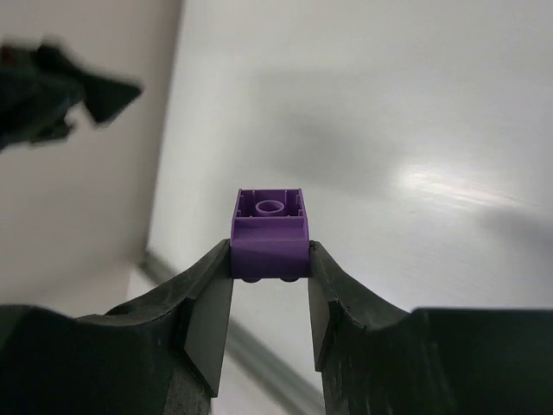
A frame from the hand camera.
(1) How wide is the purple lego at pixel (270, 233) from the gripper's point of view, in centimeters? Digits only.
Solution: 3.1
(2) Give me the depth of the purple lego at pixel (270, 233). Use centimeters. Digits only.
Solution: 14.0
